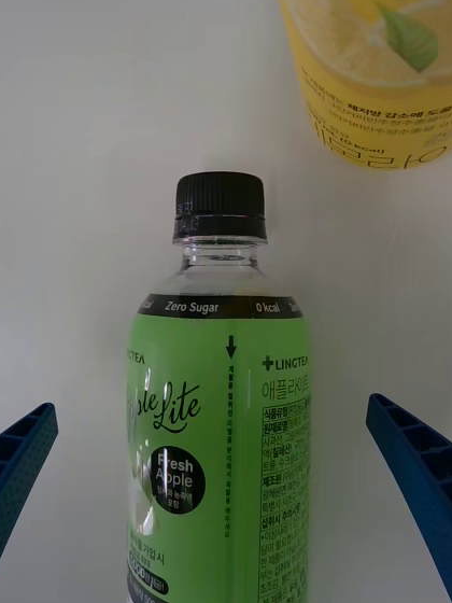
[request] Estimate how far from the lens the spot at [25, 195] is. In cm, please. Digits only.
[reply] 20.5
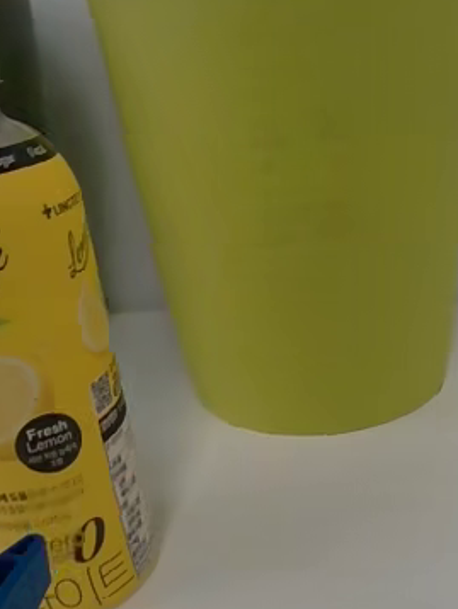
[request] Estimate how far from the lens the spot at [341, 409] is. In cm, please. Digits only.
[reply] 33.7
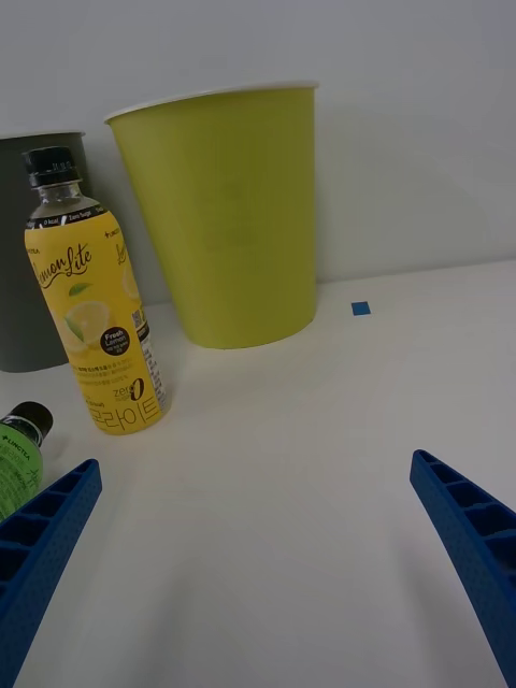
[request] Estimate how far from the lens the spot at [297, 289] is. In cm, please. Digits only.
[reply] 43.2
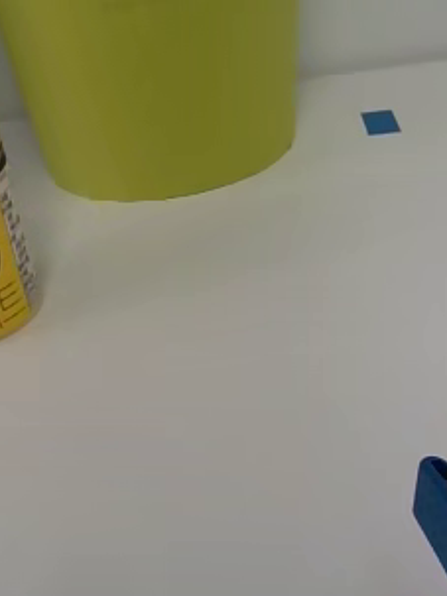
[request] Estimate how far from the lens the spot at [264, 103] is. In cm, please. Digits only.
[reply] 42.7
